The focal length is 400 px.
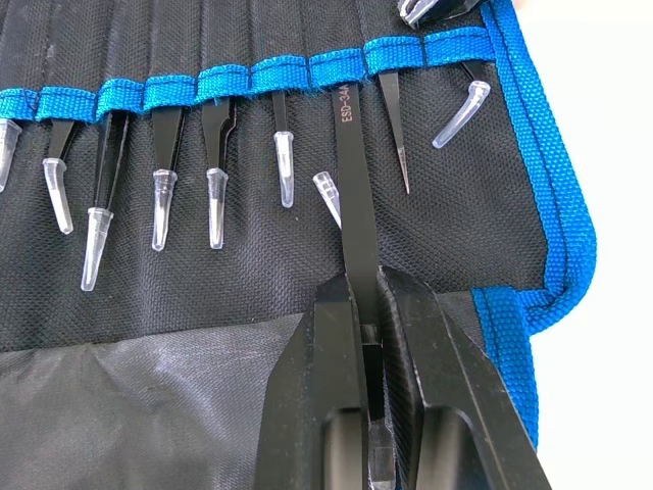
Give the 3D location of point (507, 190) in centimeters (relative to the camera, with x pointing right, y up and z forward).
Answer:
(5.1, 1.5, 11.2)

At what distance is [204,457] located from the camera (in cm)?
10.0

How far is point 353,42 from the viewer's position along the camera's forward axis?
0.128 m

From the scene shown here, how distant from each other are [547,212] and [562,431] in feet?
0.184

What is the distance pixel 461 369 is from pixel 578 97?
0.331ft

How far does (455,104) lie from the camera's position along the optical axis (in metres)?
0.121

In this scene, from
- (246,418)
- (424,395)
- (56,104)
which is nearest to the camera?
(424,395)

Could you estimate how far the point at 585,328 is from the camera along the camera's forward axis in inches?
4.01

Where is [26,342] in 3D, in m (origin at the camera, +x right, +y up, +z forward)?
(-0.084, -0.028, 0.112)

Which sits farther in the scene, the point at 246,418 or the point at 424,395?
the point at 246,418

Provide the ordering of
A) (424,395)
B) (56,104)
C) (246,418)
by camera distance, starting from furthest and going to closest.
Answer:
(56,104) → (246,418) → (424,395)

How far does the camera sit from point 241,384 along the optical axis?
0.102 meters

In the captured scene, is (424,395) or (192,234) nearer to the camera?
(424,395)

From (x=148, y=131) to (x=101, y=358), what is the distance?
2.82 inches

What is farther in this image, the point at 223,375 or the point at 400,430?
the point at 223,375

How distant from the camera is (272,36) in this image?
0.130 metres

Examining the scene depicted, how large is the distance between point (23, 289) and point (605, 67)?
0.609 ft

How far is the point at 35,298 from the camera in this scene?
0.115 metres

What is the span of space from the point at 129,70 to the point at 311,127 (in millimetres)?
66

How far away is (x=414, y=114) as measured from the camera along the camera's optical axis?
121 millimetres

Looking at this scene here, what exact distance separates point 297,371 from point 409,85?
0.310 ft

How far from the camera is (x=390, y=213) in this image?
113 mm

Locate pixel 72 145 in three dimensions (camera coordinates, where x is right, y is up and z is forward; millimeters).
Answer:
(-82, 32, 128)
